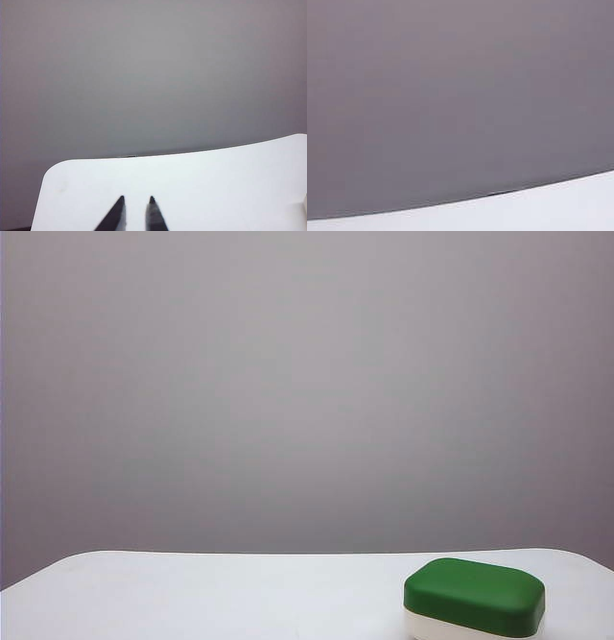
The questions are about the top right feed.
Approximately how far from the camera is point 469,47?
2.605 feet

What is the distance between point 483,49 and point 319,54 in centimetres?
26.5

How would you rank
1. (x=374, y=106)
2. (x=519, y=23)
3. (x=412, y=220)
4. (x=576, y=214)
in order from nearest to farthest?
(x=576, y=214) < (x=412, y=220) < (x=519, y=23) < (x=374, y=106)

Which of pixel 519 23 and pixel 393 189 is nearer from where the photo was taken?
pixel 519 23

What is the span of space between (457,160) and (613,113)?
0.988 feet

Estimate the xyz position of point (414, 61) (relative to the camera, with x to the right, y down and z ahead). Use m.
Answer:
(-0.068, -0.081, 0.837)

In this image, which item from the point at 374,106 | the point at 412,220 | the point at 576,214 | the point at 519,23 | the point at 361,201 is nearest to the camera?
the point at 576,214

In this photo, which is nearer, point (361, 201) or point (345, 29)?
point (345, 29)

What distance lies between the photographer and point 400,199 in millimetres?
1069

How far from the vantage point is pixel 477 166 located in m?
0.954

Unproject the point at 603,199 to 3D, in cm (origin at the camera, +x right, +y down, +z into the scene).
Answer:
(12.9, 7.5, 46.4)

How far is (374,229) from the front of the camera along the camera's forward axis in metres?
0.591

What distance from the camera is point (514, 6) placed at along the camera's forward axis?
2.403ft

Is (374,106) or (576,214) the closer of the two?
(576,214)

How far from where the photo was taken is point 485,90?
83.5cm

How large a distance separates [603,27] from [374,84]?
1.247ft

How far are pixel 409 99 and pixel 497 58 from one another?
0.580 feet

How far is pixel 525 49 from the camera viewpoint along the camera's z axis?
0.768m

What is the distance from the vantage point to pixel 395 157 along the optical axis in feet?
3.240

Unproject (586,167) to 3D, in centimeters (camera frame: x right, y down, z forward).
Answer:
(21.5, 8.7, 88.3)

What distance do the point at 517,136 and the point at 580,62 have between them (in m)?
0.181

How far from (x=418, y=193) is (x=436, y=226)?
0.505m

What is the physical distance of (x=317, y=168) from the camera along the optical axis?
3.443ft
